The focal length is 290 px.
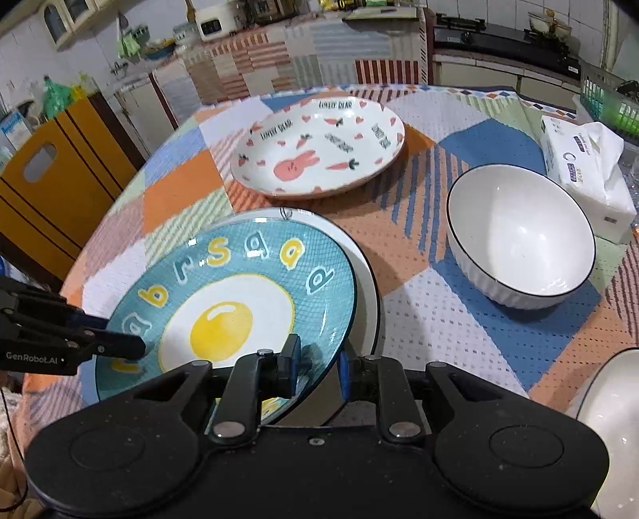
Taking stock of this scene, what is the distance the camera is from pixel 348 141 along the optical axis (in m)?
0.335

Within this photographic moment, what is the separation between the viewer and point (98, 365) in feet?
0.551

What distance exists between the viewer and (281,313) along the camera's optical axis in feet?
0.643

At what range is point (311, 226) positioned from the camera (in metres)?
0.207

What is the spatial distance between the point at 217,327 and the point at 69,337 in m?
0.108

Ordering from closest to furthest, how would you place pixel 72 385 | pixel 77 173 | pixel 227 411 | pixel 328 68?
pixel 227 411 < pixel 72 385 < pixel 77 173 < pixel 328 68

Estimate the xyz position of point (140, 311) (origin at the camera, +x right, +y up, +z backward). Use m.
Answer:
(-0.147, -0.028, -0.220)

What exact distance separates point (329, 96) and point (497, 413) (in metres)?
0.505

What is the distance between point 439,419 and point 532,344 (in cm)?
16.5

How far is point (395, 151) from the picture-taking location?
0.270 metres

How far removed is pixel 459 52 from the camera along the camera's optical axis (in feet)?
2.624

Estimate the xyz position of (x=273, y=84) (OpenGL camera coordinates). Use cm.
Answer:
(-18.4, 87.5, -113.2)

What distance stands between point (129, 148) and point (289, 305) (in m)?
0.640

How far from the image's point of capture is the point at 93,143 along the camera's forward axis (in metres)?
0.481

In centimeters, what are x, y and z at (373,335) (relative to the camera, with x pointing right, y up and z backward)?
(3.2, -3.1, -15.9)

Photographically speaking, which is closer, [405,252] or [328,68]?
[405,252]

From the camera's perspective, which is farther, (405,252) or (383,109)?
(383,109)

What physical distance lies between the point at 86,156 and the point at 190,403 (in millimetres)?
702

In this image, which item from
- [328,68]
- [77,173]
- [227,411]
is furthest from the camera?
[328,68]

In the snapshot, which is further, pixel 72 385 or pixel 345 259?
pixel 72 385

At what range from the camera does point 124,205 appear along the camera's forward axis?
408mm

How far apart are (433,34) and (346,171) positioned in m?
1.009

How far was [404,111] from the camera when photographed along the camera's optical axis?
1.187 ft
